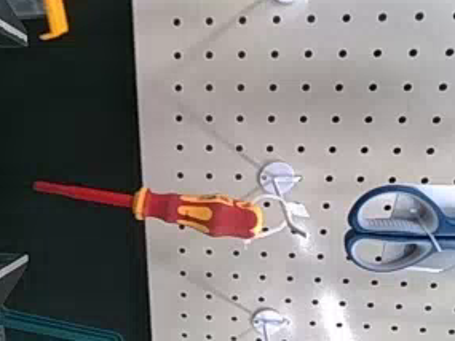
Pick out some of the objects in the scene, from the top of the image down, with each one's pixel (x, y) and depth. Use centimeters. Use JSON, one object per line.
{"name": "metal pegboard hook", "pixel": [278, 179], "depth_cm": 33.4}
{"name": "orange and gray tool", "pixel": [216, 215], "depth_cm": 26.3}
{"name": "metal pegboard hook", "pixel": [267, 322], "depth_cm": 38.5}

